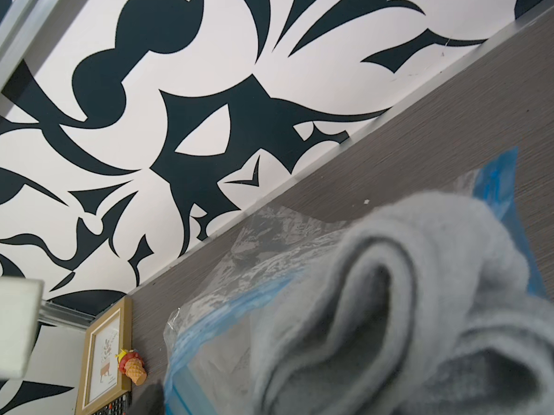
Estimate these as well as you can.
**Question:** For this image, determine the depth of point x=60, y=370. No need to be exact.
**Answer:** about 68 centimetres

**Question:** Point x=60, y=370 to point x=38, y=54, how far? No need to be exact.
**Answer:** about 64 centimetres

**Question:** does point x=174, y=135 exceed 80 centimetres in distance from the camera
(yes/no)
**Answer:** no

